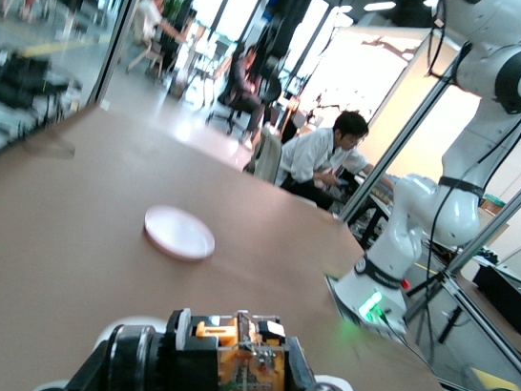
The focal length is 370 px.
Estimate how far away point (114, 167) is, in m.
1.09
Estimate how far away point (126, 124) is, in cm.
144.8
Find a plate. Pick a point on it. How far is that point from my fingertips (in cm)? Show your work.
Where the fingertips would meet: pixel (200, 353), depth ≈ 16.4 cm
Plate: pixel (177, 233), depth ≈ 93.2 cm
Forward = object depth − fingertip depth = 93.2 − 16.4 = 76.8 cm
Right of the fingertips ≈ -10.6 cm
Down from the fingertips ≈ -1.4 cm
Total distance = √(forward² + right² + down²) = √(76.8² + (-10.6)² + (-1.4)²) = 77.5 cm
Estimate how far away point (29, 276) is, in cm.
61.2
